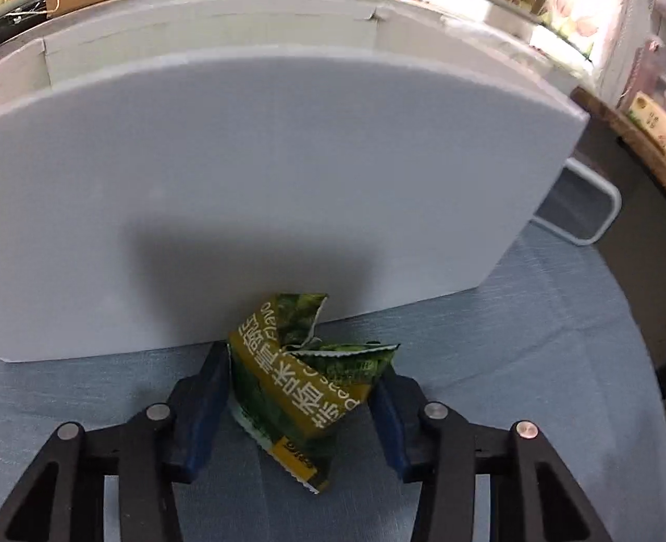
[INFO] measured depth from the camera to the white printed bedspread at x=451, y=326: not in view
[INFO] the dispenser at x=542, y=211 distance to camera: can't see any dispenser
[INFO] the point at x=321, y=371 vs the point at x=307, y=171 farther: the point at x=321, y=371
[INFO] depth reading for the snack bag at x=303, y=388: 9.6 centimetres
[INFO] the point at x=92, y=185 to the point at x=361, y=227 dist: 7.9 centimetres
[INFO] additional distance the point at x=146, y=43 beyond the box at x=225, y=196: 9.0 centimetres
